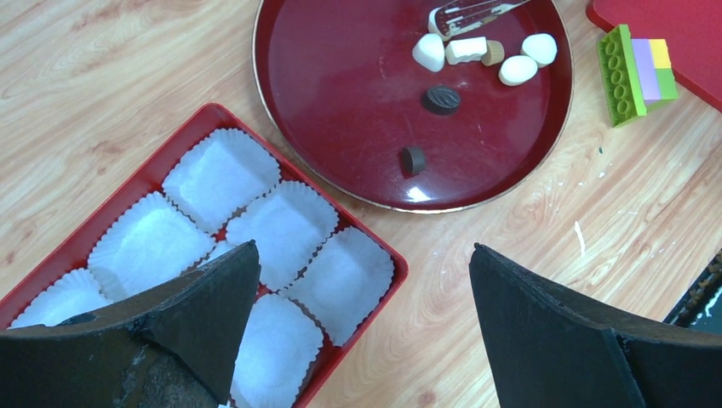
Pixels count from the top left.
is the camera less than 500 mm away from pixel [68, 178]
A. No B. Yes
B. Yes

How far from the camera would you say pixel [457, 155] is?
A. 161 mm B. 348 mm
B. 348 mm

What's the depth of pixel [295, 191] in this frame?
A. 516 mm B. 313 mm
B. 313 mm

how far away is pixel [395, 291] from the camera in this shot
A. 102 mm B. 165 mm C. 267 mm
C. 267 mm

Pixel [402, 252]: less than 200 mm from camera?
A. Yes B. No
B. No

